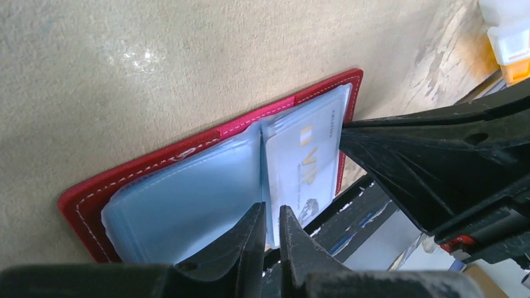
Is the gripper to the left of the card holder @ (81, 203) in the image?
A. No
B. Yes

A

